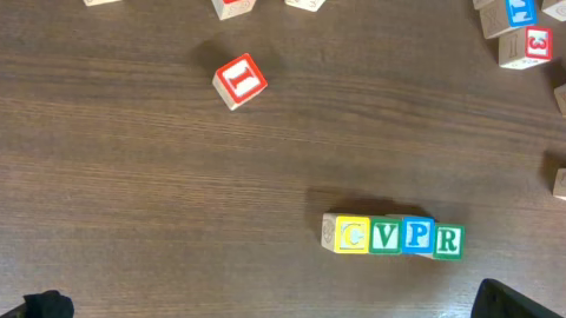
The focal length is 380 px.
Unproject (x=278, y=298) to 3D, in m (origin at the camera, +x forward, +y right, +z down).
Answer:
(0.325, -0.004, 0.121)

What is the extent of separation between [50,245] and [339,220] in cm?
22.6

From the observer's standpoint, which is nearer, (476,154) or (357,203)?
(357,203)

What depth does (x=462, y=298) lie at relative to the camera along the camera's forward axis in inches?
14.73

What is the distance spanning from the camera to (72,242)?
284 mm

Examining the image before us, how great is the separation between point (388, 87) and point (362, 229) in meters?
0.137

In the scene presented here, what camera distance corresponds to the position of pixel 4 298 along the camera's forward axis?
0.269m

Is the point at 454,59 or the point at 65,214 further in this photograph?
the point at 454,59

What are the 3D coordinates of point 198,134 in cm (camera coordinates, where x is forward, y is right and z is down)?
(31.5, -7.0, -2.0)

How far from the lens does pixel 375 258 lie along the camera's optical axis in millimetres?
352

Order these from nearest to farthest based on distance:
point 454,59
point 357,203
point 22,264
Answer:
point 22,264
point 357,203
point 454,59

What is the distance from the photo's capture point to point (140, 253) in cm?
29.7

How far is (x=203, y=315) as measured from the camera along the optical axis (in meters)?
0.307

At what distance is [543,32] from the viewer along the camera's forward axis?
377mm

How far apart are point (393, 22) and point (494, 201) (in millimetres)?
202

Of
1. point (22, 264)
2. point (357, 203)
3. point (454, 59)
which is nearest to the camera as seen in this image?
point (22, 264)

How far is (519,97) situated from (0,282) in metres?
0.496

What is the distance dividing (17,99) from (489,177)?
42.6 centimetres

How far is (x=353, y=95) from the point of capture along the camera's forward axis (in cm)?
35.5

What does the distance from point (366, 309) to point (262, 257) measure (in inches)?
4.31

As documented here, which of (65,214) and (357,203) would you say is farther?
(357,203)

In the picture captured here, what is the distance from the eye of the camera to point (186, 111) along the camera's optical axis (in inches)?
12.35

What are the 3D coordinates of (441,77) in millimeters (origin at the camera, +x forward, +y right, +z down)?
(381, 152, -79)
